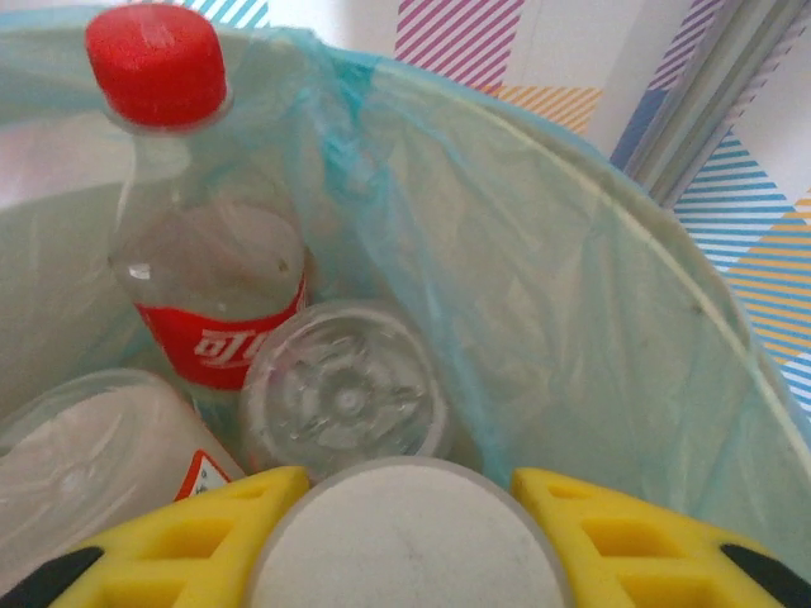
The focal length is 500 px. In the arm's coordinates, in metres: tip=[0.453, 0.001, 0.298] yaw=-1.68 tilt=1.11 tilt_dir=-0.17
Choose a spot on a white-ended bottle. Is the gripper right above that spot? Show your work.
White-ended bottle: pixel (406, 557)
Where the gripper would land: (407, 493)
Error right in the image ~ -0.003 m
Error up in the image ~ -0.015 m
Image right, in the arm's axes = (cos(yaw), sin(yaw)) = (cos(-1.68), sin(-1.68)) = (-0.109, -0.994)
Image up, in the arm's axes = (-sin(yaw), cos(yaw)) = (0.994, -0.109)
Move = error right * image right + error up * image up = -0.003 * (-0.109, -0.994) + (-0.015) * (0.994, -0.109) = (-0.015, 0.005) m
New position = tip + move = (0.453, 0.001) + (-0.015, 0.005) = (0.438, 0.006) m
Distance to move = sqrt((-0.015)**2 + 0.005**2) = 0.016 m
Lined up (within 0.02 m)? 0.016 < 0.02, so yes
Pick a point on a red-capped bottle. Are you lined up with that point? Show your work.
Red-capped bottle: pixel (209, 242)
Where the gripper would land: (407, 493)
Error right in the image ~ -0.056 m
Error up in the image ~ 0.077 m
Image right, in the arm's axes = (cos(yaw), sin(yaw)) = (cos(-1.68), sin(-1.68)) = (-0.109, -0.994)
Image up, in the arm's axes = (-sin(yaw), cos(yaw)) = (0.994, -0.109)
Move = error right * image right + error up * image up = -0.056 * (-0.109, -0.994) + 0.077 * (0.994, -0.109) = (0.083, 0.047) m
New position = tip + move = (0.453, 0.001) + (0.083, 0.047) = (0.536, 0.048) m
Distance to move = sqrt(0.083**2 + 0.047**2) = 0.095 m
Lined up (within 0.02 m)? 0.095 >= 0.02, so no
